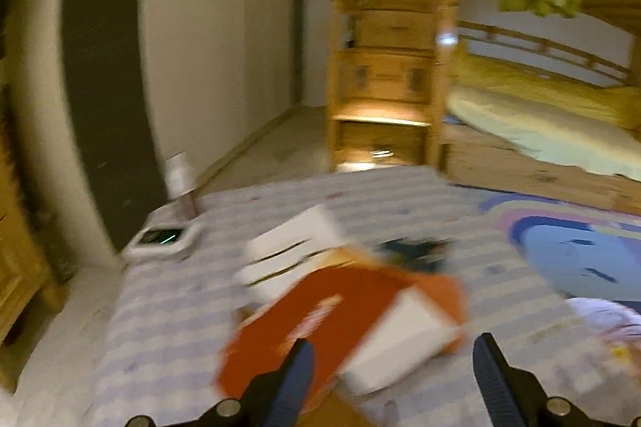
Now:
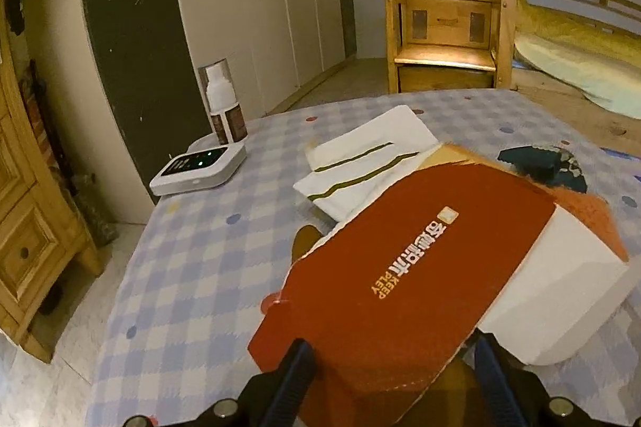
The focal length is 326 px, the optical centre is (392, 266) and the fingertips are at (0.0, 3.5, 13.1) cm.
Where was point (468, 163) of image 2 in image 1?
[347, 265]
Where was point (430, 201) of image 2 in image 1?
[322, 291]
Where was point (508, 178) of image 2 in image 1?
[371, 274]
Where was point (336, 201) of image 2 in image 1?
[265, 288]
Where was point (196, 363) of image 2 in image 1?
[179, 389]
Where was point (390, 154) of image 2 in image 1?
[303, 251]
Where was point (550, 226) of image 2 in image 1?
[395, 307]
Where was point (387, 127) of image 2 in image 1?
[304, 226]
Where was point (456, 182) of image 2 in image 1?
[339, 278]
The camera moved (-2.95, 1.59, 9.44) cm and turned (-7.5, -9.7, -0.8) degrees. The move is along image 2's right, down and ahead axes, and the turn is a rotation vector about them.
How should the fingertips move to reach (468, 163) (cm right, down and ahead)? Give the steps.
Same point in image 1: (347, 265)
Lens distortion: small
With the camera's turn undone = (347, 265) rotated by (7.5, 9.7, 0.8) degrees = (403, 222)
Shift in x = 403 − 468 = -65 px
Pixels from centre = 403 − 392 = 11 px
Depth = (focal length × move right − pixels from centre × move ahead) ÷ shift = (326 × (-2.95) − 11 × 9.44) ÷ (-65) = (-961.7 − 103.84) ÷ (-65) = -1065.54 ÷ (-65) = 16.4 cm
Right of the camera ≈ 4.1 cm
Down from the camera ≈ -5.5 cm
From the fingertips = (right, down, depth) − fingertips = (4.1, -5.5, 16.4) − (0.0, 3.5, 13.1) = (4.1, -9.0, 3.3) cm
Would the fingertips close on that exact spot? no
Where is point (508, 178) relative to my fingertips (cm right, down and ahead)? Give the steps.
Same point in image 1: (371, 274)
Lens distortion: too large to triangulate
Depth by eye ≈ 15.0 cm
Right of the camera ≈ 5.7 cm
Down from the camera ≈ -4.3 cm
From the fingertips = (right, down, depth) − fingertips = (5.7, -4.3, 15.0) − (0.0, 3.5, 13.1) = (5.7, -7.8, 1.9) cm
Would the fingertips close on that exact spot? no
